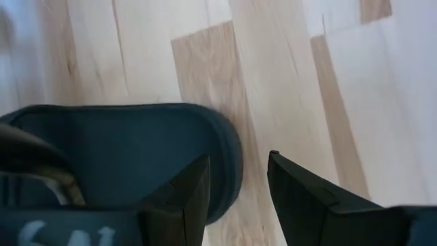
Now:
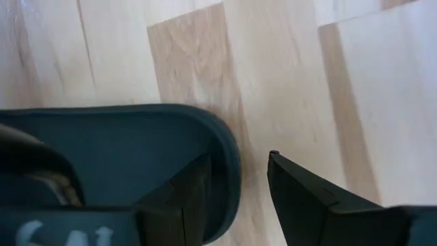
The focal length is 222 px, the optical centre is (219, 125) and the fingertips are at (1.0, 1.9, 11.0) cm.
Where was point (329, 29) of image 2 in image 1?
[319, 40]
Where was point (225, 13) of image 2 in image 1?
[234, 29]
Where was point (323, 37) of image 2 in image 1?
[314, 47]
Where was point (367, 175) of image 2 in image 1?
[357, 172]
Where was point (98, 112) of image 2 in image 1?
[130, 108]
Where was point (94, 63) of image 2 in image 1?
[127, 69]
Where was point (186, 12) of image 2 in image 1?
[202, 28]
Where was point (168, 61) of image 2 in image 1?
[188, 68]
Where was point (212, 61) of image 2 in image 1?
[224, 67]
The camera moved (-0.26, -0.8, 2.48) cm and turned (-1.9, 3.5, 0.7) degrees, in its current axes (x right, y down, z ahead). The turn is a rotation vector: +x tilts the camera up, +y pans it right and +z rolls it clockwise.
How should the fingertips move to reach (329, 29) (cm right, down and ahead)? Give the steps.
Match in image 1: (319, 40)
Lens distortion: small
Without the rotation = (319, 40) rotated by (1.9, -3.5, -0.7) degrees = (303, 33)
Disparity in x = 303 - 329 = -26 px
Pixels from centre = 303 - 219 = 84 px
Depth = (focal length * move right - pixels from centre * move ahead) / disparity = (222 * (-0.26) - 84 * 2.48) / (-26) = (-57.72 - 208.32) / (-26) = -266.04 / (-26) = 10.2 cm
Right of the camera = (x - centre x) * depth / focal length = (329 - 219) * 10.2 / 222 = 5.1 cm
Down from the camera = (y - centre y) * depth / focal length = (29 - 125) * 10.2 / 222 = -4.4 cm
From the fingertips = (right, down, depth) - fingertips = (5.1, -4.4, 10.2) - (1.0, 1.9, 11.0) = (4.1, -6.3, -0.8) cm
Between the fingers? no
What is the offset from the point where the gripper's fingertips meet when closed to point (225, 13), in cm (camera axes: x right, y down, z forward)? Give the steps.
Match in image 1: (234, 29)
Lens distortion: small
Without the rotation = (234, 29) rotated by (1.9, -3.5, -0.7) degrees = (219, 20)
Disparity in y = 20 - 13 = 7 px, too small to triangulate
Depth by eye: about 11.6 cm
Right of the camera = (x - centre x) * depth / focal length = (225 - 219) * 11.6 / 222 = 0.3 cm
Down from the camera = (y - centre y) * depth / focal length = (13 - 125) * 11.6 / 222 = -5.9 cm
From the fingertips = (right, down, depth) - fingertips = (0.3, -5.9, 11.6) - (1.0, 1.9, 11.0) = (-0.7, -7.8, 0.6) cm
Between the fingers? no
